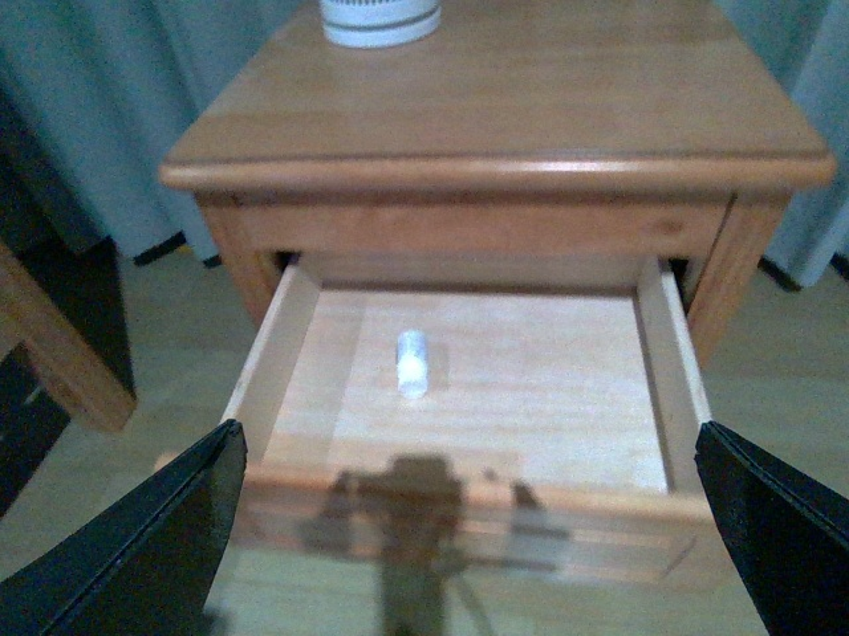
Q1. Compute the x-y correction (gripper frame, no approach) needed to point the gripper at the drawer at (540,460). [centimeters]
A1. The end effector points straight at the drawer at (540,460) after shifting 8.9 centimeters right and 25.2 centimeters down.

